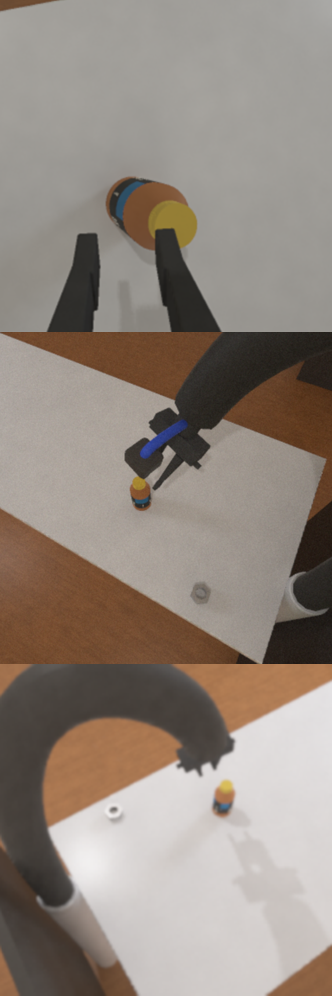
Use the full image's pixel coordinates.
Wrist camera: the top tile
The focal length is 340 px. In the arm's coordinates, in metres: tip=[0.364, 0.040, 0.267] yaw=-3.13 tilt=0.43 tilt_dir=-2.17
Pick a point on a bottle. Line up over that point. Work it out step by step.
Bottle: at (150, 210)
Spot straight below the gripper: (77, 197)
Gap right in the image ≈ 0.039 m
Gap up in the image ≈ -0.001 m
Image right, in the arm's axes = (cos(yaw), sin(yaw)) = (cos(-3.13), sin(-3.13)) = (-1.000, -0.012)
Image up, in the arm's axes = (-sin(yaw), cos(yaw)) = (0.012, -1.000)
Move = gap right × image right + gap up × image up = 0.039 × (-1.000, -0.012) + (-0.001) × (0.012, -1.000) = (-0.039, 0.001) m
Goal = tip + move = (0.364, 0.040) + (-0.039, 0.001) = (0.325, 0.041) m
Distance to move = √((-0.039)² + 0.001²) = 0.039 m
Already lined up (within 0.02 m)? 0.039 ≥ 0.02, so no
